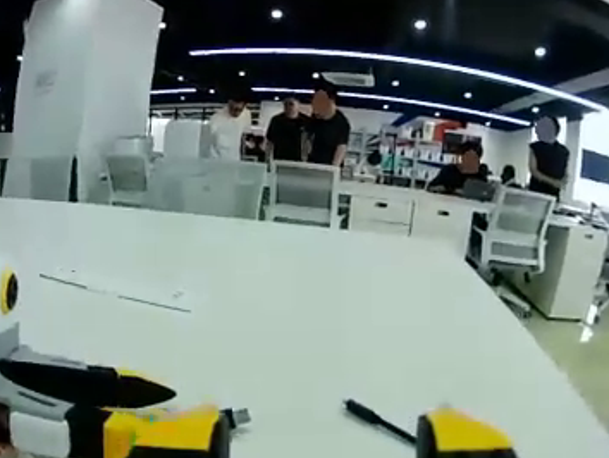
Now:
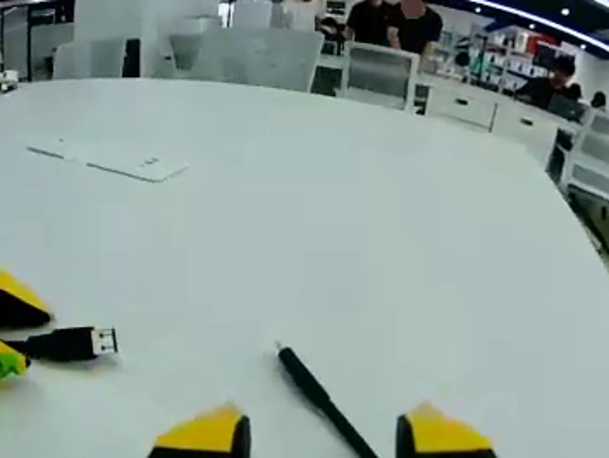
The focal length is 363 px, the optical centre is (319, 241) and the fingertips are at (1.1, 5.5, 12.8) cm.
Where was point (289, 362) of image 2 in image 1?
[355, 408]
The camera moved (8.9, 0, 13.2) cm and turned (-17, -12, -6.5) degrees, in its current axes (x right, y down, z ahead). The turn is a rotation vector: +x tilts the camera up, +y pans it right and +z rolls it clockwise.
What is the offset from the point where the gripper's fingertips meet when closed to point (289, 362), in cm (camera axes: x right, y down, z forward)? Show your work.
Same point in image 1: (355, 408)
Lens distortion: noticeable, but triangulation still works here
Without the rotation = (355, 408) rotated by (17, 12, 6.5) degrees = (416, 301)
Parallax in x = 416 − 289 = 127 px
Pixels from centre = 416 − 319 = 97 px
Depth = (focal length × move right − pixels from centre × move ahead) / parallax = (363 × 8.9 − 97 × 13.2) / 127 = (3230.7 − 1280.4) / 127 = 1950.3 / 127 = 15.4 cm
Right of the camera ≈ -1.3 cm
Down from the camera ≈ 5.4 cm
From the fingertips = (right, down, depth) − fingertips = (-1.3, 5.4, 15.4) − (1.1, 5.5, 12.8) = (-2.4, -0.1, 2.6) cm
If I closed now, would that point be between the fingertips? no
